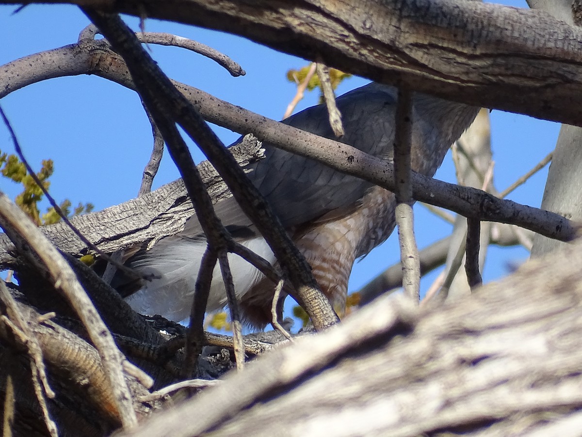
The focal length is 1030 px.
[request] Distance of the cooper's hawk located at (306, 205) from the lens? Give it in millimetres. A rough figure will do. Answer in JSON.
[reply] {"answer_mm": 761}
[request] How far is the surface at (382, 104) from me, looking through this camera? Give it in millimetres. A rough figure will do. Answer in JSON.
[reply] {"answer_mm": 810}
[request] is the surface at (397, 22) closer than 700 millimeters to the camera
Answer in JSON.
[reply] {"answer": true}
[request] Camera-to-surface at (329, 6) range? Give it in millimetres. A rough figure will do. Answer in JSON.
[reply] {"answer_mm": 407}
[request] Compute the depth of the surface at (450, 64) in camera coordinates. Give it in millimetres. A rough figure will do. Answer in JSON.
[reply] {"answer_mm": 417}
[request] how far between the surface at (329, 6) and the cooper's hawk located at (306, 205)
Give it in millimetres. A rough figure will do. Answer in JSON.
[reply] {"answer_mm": 362}
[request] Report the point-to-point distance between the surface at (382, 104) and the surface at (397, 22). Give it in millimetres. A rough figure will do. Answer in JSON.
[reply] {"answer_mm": 400}
